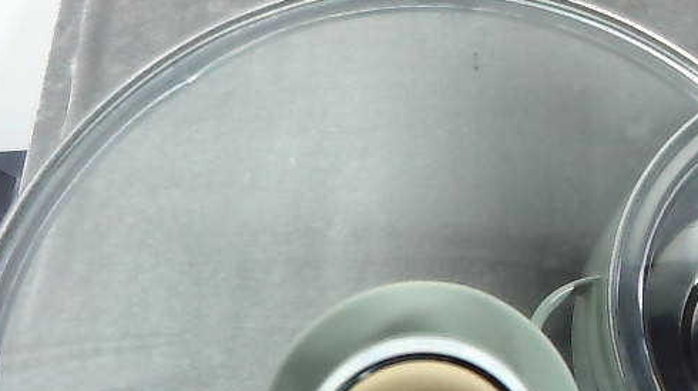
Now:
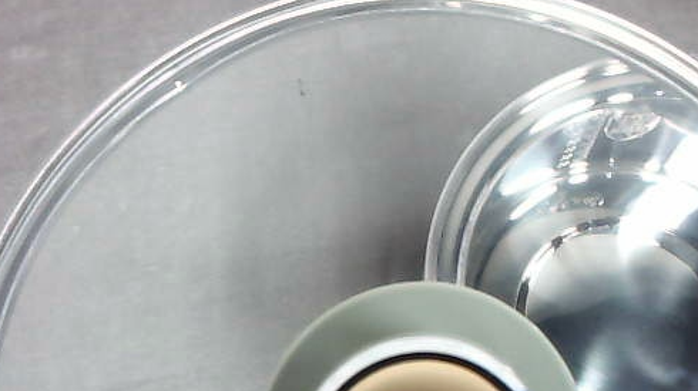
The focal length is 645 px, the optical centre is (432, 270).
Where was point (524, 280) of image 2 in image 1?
[696, 284]
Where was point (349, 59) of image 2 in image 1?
[529, 37]
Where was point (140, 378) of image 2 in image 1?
[293, 327]
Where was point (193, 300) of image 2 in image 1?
[349, 260]
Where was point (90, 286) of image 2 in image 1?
[257, 234]
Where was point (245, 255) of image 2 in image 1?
[403, 222]
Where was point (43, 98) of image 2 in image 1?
hidden
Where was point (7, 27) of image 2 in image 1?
out of view
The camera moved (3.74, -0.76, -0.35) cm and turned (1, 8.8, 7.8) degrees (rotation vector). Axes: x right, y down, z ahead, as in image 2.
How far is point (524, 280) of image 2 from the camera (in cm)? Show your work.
Match in image 1: (696, 284)
Lens distortion: small
Without the rotation = (696, 284) rotated by (-1, -8.8, -7.8) degrees = (587, 267)
Disparity in x = 587 - 524 = 63 px
Pixels from centre = 587 - 432 = 155 px
Depth = (focal length * move right - pixels from centre * move ahead) / disparity = (645 * 3.74 - 155 * (-0.35)) / 63 = (2412.3 - (-54.25)) / 63 = 2466.55 / 63 = 39.2 cm
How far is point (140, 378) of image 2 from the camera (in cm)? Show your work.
Match in image 1: (293, 327)
Lens distortion: small
Without the rotation = (293, 327) rotated by (-1, -8.8, -7.8) degrees = (195, 367)
Disparity in x = 195 - 140 = 55 px
Pixels from centre = 195 - 432 = -237 px
Depth = (focal length * move right - pixels from centre * move ahead) / disparity = (645 * 3.74 - (-237) * (-0.35)) / 55 = (2412.3 - 82.95) / 55 = 2329.35 / 55 = 42.4 cm
